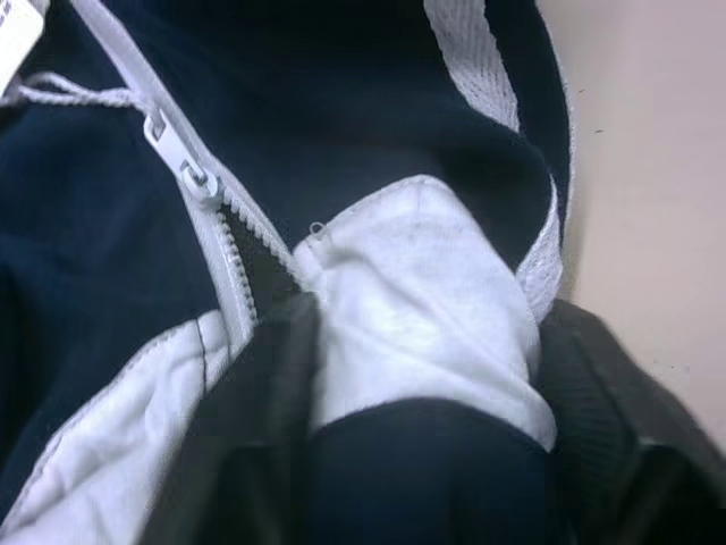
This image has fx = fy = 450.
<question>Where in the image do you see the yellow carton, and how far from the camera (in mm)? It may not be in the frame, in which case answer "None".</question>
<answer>None</answer>
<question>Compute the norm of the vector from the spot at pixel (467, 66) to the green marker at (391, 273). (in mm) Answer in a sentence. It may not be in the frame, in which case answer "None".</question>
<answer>None</answer>
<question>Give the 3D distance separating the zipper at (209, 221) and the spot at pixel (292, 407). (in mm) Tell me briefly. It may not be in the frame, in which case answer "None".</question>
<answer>About 56 millimetres apart.</answer>
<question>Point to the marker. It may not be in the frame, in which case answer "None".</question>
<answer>None</answer>
